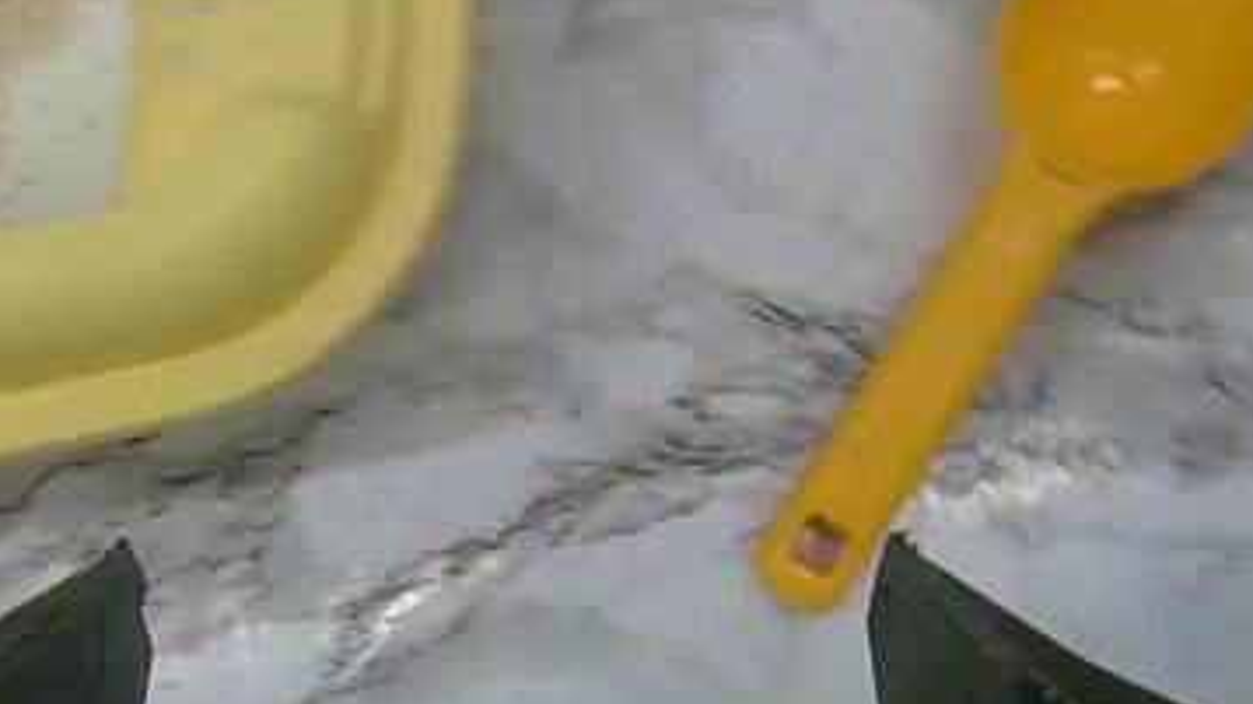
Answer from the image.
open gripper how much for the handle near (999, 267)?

About 2.0 centimeters across.

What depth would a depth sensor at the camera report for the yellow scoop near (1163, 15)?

28.6 centimeters from the camera.

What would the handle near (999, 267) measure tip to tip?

close to 10.8 centimeters

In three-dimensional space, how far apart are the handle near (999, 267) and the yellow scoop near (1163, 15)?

It's about 6.2 centimeters.

